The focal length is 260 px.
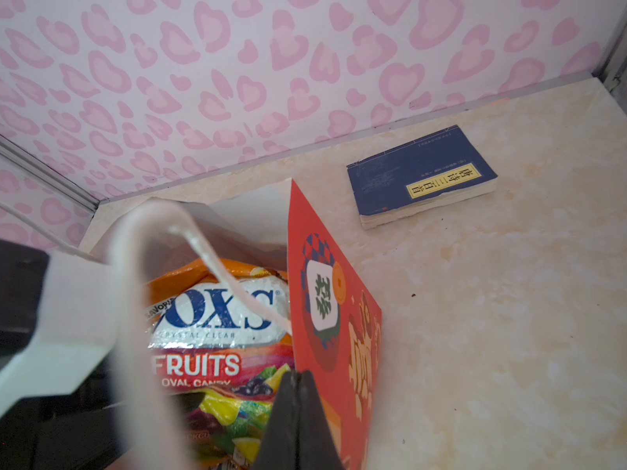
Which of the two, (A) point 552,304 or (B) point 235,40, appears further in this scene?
(B) point 235,40

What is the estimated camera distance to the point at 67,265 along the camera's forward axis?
0.246ft

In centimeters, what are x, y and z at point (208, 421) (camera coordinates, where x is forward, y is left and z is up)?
(15.5, 6.4, -10.6)

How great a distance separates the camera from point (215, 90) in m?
0.487

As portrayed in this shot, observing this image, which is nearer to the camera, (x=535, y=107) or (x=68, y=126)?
(x=535, y=107)

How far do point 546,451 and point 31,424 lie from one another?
378mm

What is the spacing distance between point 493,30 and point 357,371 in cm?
48.9

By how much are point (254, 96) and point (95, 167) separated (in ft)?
1.650

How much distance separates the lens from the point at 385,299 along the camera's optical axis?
0.361 metres

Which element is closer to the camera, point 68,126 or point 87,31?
point 87,31

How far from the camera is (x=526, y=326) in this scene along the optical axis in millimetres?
303

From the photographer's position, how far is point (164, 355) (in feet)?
0.448

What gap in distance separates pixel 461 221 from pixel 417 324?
14.8 centimetres

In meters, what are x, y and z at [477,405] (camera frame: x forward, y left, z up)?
(0.283, -0.168, -0.165)

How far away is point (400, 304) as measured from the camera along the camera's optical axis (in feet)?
1.154

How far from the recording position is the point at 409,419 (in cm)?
29.3

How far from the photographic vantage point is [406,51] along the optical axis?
431 mm

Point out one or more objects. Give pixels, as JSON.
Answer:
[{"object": "cord handle", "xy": [131, 325]}]
